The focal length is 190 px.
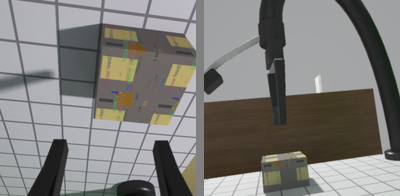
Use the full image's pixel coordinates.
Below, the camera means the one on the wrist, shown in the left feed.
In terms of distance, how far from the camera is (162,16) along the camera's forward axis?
20.2cm

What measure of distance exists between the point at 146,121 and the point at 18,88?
0.180m

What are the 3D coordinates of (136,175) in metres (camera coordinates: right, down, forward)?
(0.083, 0.168, 0.418)

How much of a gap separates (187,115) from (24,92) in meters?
0.245

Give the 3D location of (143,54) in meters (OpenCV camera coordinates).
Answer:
(0.040, -0.039, 0.171)

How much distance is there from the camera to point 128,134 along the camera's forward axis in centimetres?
33.0

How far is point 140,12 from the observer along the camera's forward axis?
201 mm

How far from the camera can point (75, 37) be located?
0.224 meters

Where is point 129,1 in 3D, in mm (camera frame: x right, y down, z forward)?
(32, -97, 196)

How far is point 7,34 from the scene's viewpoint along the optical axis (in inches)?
8.90

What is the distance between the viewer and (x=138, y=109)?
0.214m

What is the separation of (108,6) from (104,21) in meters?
0.016

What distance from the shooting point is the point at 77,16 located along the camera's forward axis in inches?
8.21

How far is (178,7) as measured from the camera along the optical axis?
0.643 feet

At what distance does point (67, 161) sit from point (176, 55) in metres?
0.305

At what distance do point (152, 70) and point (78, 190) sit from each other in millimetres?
401

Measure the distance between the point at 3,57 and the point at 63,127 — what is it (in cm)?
13.9

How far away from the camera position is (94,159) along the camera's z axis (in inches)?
15.16
